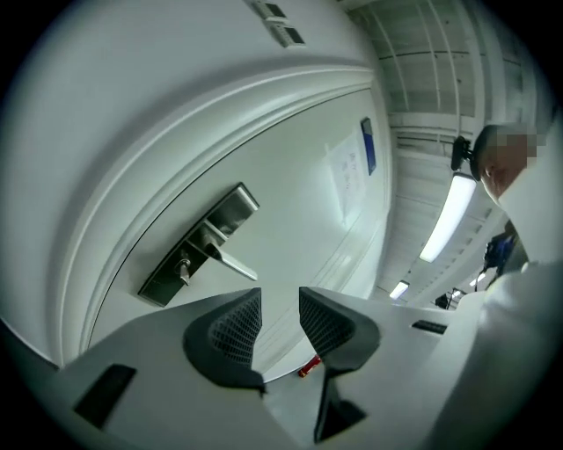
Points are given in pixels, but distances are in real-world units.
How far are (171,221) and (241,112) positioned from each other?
23.8 centimetres

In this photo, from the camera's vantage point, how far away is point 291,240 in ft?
1.33

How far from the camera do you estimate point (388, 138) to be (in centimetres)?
70.4

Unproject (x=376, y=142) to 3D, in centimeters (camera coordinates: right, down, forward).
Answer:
(54.5, -47.5, 60.6)

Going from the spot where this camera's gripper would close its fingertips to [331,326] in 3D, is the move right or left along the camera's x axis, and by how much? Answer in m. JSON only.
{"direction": "right", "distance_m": 0.019}

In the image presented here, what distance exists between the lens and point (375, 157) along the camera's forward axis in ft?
2.08

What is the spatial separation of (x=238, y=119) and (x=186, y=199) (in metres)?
0.18

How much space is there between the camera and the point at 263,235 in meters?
0.34

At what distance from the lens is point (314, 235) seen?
1.549 ft

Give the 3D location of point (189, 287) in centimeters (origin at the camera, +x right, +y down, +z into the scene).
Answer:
(-21.3, 14.7, 25.1)

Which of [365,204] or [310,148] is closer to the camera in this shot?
[310,148]

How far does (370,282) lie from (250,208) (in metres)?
2.68

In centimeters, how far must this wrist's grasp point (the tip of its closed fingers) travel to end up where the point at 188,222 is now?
22.2

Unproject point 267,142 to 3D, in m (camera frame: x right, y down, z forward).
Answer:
(-0.032, -0.181, 0.266)

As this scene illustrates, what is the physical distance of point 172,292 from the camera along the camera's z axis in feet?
0.73

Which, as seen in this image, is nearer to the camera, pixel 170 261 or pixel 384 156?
pixel 170 261

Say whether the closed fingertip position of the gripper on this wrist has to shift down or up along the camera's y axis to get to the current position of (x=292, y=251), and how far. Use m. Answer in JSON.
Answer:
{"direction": "down", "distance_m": 0.037}

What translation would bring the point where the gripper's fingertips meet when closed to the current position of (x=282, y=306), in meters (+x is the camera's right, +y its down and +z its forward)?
(-0.006, 0.285, 0.384)

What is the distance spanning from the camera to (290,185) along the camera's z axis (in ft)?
1.12

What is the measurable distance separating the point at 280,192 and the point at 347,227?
0.46 m

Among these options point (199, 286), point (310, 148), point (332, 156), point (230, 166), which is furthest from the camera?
point (332, 156)

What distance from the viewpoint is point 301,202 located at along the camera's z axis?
1.260ft

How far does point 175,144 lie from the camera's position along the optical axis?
0.504 ft

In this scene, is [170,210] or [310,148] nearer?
[170,210]

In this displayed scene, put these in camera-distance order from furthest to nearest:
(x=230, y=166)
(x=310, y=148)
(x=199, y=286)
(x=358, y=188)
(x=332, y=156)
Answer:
(x=358, y=188), (x=332, y=156), (x=310, y=148), (x=199, y=286), (x=230, y=166)

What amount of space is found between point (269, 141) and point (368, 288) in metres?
2.85

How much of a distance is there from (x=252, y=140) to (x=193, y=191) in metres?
0.15
